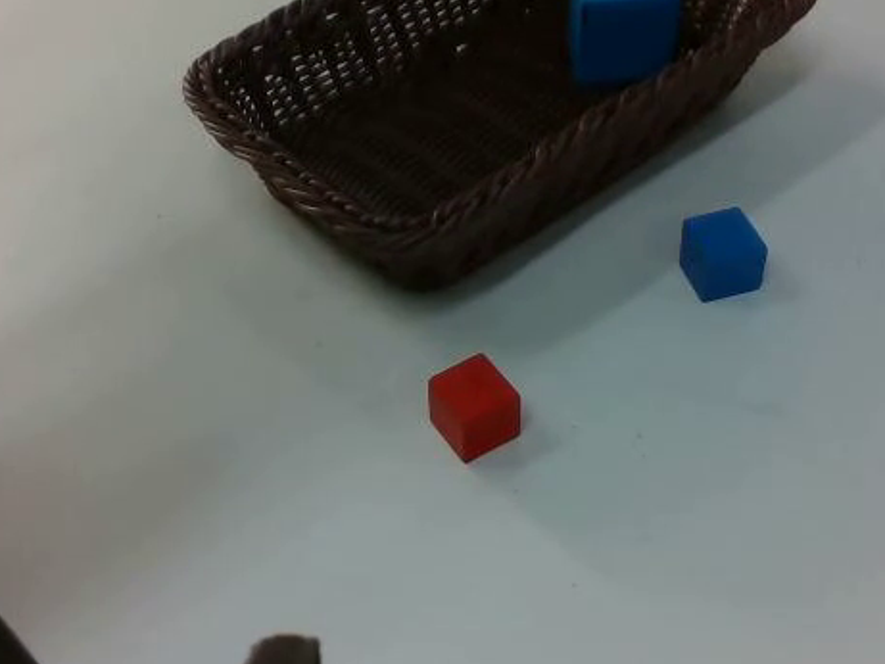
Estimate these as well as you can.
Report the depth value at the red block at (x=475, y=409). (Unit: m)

0.483 m

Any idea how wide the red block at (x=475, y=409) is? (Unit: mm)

38 mm

